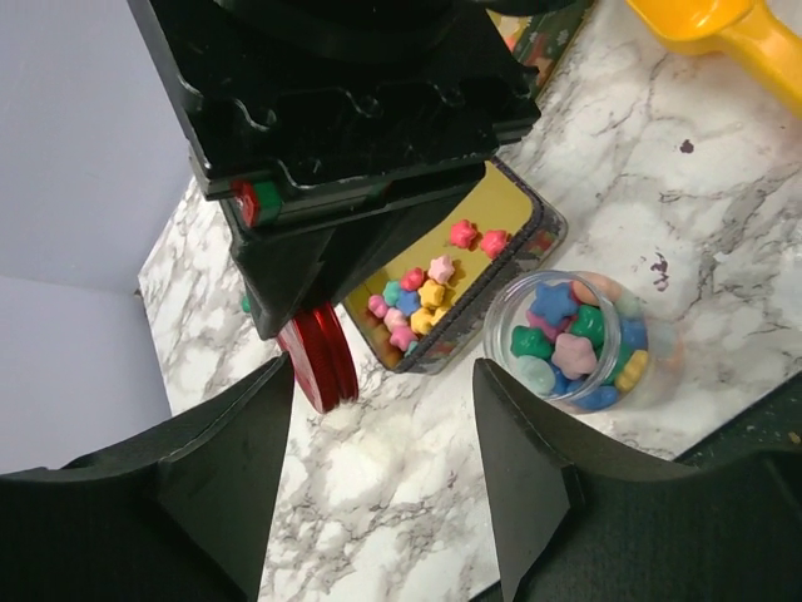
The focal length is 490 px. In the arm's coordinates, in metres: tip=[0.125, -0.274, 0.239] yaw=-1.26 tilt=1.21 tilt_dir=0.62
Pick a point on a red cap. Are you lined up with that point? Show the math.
Red cap: at (313, 339)
Where the gripper would land, going straight down: (556, 388)
Gap right in the picture ≈ -0.019 m
Gap up in the picture ≈ 0.010 m
Picture right, in the arm's axes = (cos(yaw), sin(yaw)) = (cos(-1.26), sin(-1.26)) = (0.306, -0.952)
Picture up, in the arm's axes = (-sin(yaw), cos(yaw)) = (0.952, 0.306)
Move = gap right * picture right + gap up * picture up = -0.019 * (0.306, -0.952) + 0.010 * (0.952, 0.306) = (0.004, 0.021) m
Target = tip + move = (0.125, -0.274) + (0.004, 0.021) = (0.129, -0.253) m
Distance to move = sqrt(0.004^2 + 0.021^2) = 0.021 m
Lined up (within 0.02 m)? 0.021 >= 0.02, so no
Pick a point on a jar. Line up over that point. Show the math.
Jar: at (619, 354)
Where the gripper would land, going straight down: (556, 388)
Gap right in the picture ≈ 0.030 m
Gap up in the picture ≈ 0.017 m
Picture right, in the arm's axes = (cos(yaw), sin(yaw)) = (cos(-1.26), sin(-1.26)) = (0.306, -0.952)
Picture up, in the arm's axes = (-sin(yaw), cos(yaw)) = (0.952, 0.306)
Move = gap right * picture right + gap up * picture up = 0.030 * (0.306, -0.952) + 0.017 * (0.952, 0.306) = (0.025, -0.023) m
Target = tip + move = (0.125, -0.274) + (0.025, -0.023) = (0.150, -0.297) m
Distance to move = sqrt(0.025^2 + (-0.023)^2) = 0.034 m
Lined up before the move (within 0.02 m)? 0.034 >= 0.02, so no
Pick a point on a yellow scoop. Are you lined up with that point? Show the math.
Yellow scoop: at (739, 28)
Where the gripper would land, going straight down: (556, 388)
Gap right in the picture ≈ 0.099 m
Gap up in the picture ≈ 0.194 m
Picture right, in the arm's axes = (cos(yaw), sin(yaw)) = (cos(-1.26), sin(-1.26)) = (0.306, -0.952)
Picture up, in the arm's axes = (-sin(yaw), cos(yaw)) = (0.952, 0.306)
Move = gap right * picture right + gap up * picture up = 0.099 * (0.306, -0.952) + 0.194 * (0.952, 0.306) = (0.215, -0.035) m
Target = tip + move = (0.125, -0.274) + (0.215, -0.035) = (0.340, -0.309) m
Distance to move = sqrt(0.215^2 + (-0.035)^2) = 0.218 m
Lined up (within 0.02 m)? 0.218 >= 0.02, so no
